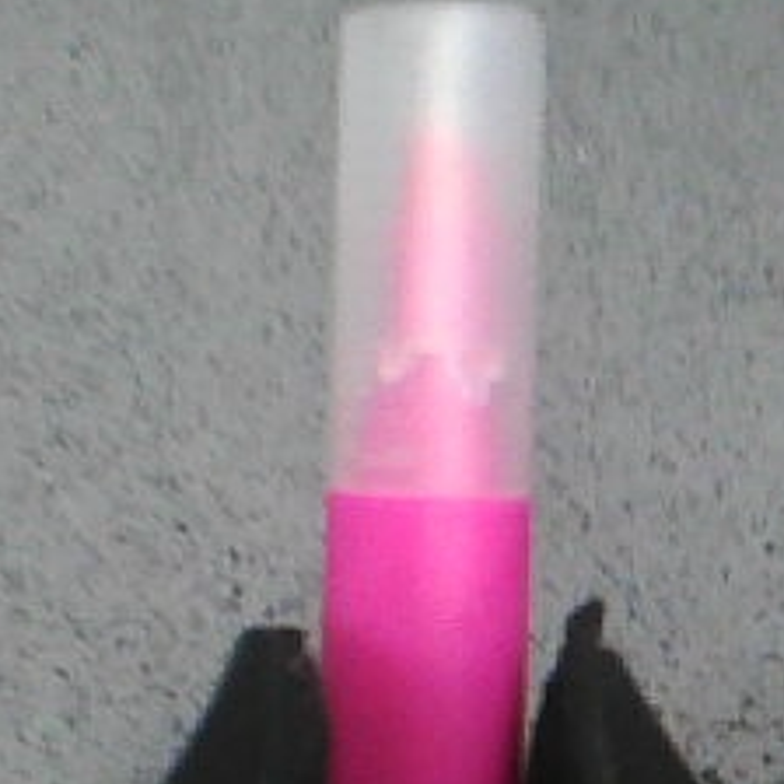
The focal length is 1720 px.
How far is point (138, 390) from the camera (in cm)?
36.7
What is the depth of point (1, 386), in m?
0.36
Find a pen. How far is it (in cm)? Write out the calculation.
Position in the image: (428, 523)
Edge pixels: (326, 592), (526, 599)
Size in pixels = sqrt((526 - 326)^2 + (599 - 592)^2) = 200 px
Physical size: about 1.3 cm
Depth = focal length * physical size / size in pixels = 1720 * 1.3 / 200 = 11.2 cm
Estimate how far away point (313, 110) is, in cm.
43.6
